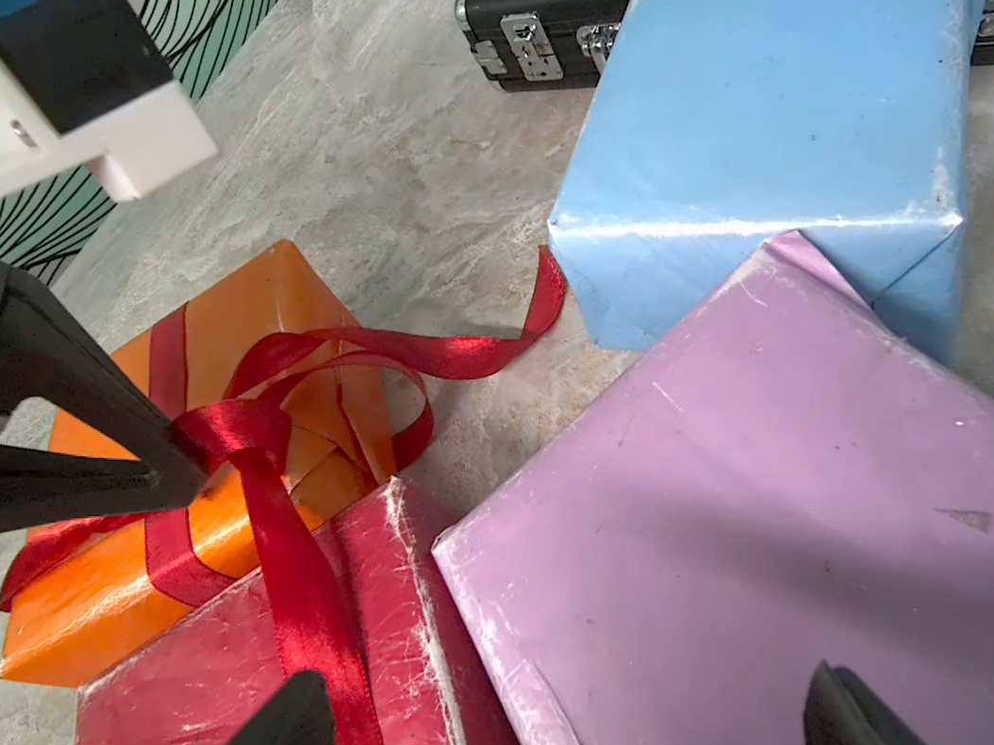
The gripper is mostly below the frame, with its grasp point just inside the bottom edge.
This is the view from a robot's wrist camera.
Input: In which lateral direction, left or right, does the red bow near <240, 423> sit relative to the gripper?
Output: left
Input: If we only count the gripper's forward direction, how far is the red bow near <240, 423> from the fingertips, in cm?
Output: 11.6
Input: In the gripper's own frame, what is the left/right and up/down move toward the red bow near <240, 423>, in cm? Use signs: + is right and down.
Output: -10.6, 3.0
